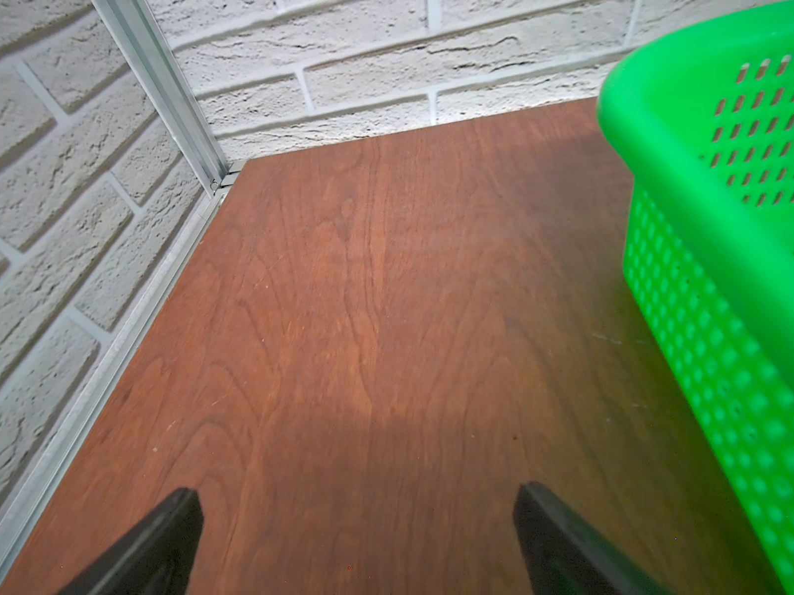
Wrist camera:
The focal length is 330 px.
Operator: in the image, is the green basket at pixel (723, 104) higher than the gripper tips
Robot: Yes.
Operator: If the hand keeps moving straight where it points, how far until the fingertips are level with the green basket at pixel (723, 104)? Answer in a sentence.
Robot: Looking down the gripper's axis, the fingertips are behind the green basket at pixel (723, 104) by 10.5 cm.
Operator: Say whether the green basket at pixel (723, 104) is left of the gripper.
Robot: no
